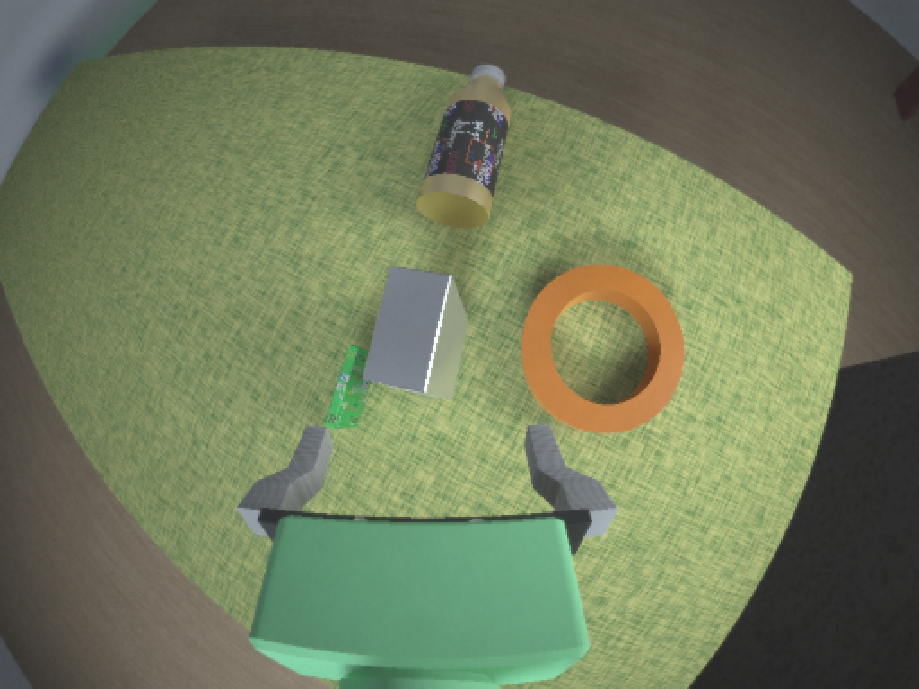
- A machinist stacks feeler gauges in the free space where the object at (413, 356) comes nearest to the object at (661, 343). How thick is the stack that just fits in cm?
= 3.9
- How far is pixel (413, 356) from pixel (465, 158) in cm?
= 15.0
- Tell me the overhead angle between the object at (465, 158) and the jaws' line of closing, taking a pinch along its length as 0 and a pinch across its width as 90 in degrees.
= 77
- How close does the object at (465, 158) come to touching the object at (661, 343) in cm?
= 6.4
